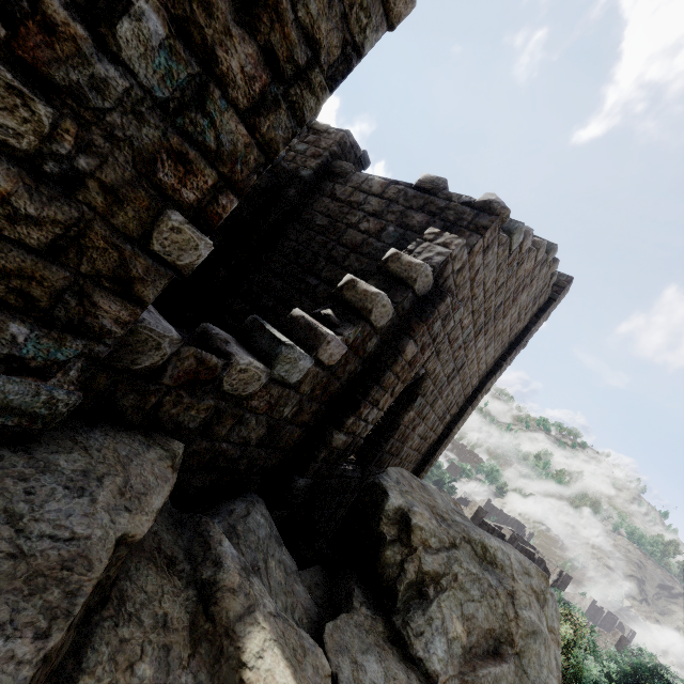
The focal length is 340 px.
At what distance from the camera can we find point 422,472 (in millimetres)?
13922

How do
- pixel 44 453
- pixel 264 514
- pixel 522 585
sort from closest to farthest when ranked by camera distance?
1. pixel 44 453
2. pixel 264 514
3. pixel 522 585

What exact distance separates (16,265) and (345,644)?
4.88m

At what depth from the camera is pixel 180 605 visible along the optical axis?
244 cm

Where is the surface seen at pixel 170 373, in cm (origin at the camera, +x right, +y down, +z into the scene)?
(-156, 29, 311)

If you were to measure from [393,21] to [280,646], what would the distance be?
15.3 feet

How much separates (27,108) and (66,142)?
0.56 feet

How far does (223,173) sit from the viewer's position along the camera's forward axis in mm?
2195

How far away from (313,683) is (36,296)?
3.25m

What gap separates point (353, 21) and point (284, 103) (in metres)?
0.73

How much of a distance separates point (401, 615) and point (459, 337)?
242 inches

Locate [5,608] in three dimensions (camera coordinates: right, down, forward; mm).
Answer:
(-1438, 1141, 1463)

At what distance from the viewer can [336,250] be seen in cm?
775

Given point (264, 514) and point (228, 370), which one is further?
point (264, 514)

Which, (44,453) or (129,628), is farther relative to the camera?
(44,453)

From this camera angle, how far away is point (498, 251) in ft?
24.8

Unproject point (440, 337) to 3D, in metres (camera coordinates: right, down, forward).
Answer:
(1.99, -0.10, 6.87)

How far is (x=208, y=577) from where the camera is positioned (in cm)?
270

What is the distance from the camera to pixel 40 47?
1419mm

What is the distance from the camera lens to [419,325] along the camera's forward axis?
5910mm

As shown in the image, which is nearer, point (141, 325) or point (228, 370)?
point (141, 325)

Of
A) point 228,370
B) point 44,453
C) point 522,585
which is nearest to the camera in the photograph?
point 44,453

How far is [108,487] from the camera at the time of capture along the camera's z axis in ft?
7.67
